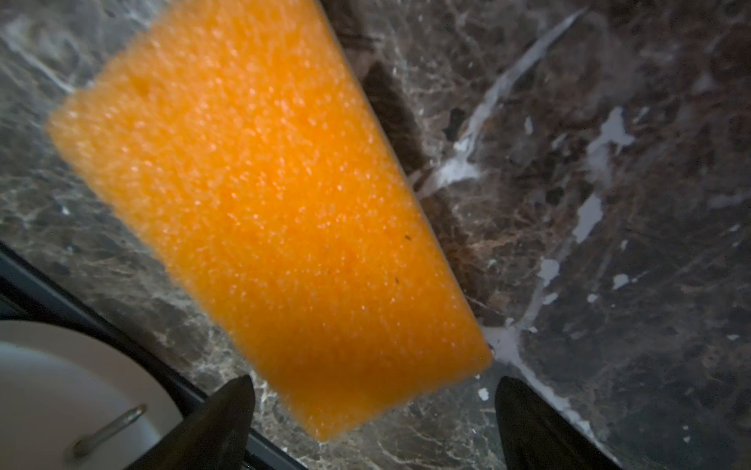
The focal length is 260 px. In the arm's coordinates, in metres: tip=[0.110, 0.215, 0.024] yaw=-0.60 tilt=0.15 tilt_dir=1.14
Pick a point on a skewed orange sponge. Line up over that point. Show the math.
Skewed orange sponge: at (223, 136)
Going straight down, the gripper lands at: (369, 394)
Offset right in the picture ≈ -0.034 m
Offset up in the picture ≈ 0.080 m
Picture right, in the arm's axes = (cos(yaw), sin(yaw)) = (cos(-0.60), sin(-0.60)) = (0.825, -0.565)
Picture up, in the arm's axes = (-sin(yaw), cos(yaw)) = (0.565, 0.825)
Move = offset right × picture right + offset up × picture up = -0.034 × (0.825, -0.565) + 0.080 × (0.565, 0.825) = (0.017, 0.085) m
Goal = tip + move = (0.110, 0.215) + (0.017, 0.085) = (0.127, 0.300) m
Length of the move = √(0.017² + 0.085²) = 0.087 m
Lined up before the move (within 0.02 m)? 0.087 ≥ 0.02, so no
